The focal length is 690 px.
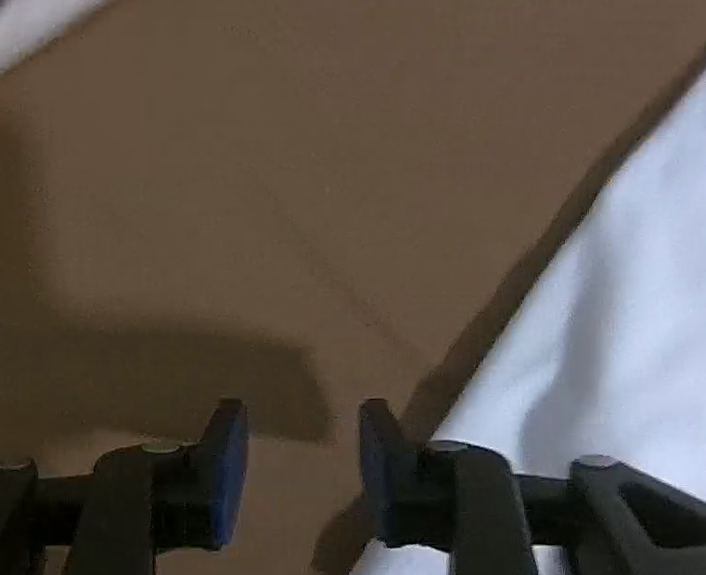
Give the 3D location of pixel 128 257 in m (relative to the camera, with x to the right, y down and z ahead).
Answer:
(-0.063, -0.008, 0.188)

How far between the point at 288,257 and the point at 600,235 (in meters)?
0.095

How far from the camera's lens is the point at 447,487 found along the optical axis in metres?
0.102

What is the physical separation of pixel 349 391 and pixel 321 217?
1.97 inches

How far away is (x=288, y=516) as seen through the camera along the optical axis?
173mm

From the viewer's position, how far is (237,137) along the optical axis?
0.206m

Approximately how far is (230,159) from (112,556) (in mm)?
148

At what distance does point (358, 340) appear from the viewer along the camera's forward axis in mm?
187

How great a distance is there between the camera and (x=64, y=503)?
8.9 cm

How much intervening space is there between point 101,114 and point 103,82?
13mm

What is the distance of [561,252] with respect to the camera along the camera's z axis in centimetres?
20.3

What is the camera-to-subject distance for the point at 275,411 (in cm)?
18.0

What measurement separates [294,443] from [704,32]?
23.1cm

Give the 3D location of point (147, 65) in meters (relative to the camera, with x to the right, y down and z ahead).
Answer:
(-0.066, -0.073, 0.213)

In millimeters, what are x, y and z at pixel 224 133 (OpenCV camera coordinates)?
(-39, -47, 206)

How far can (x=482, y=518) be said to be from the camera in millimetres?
85

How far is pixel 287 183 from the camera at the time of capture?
0.661ft

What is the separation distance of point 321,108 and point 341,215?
0.039 metres
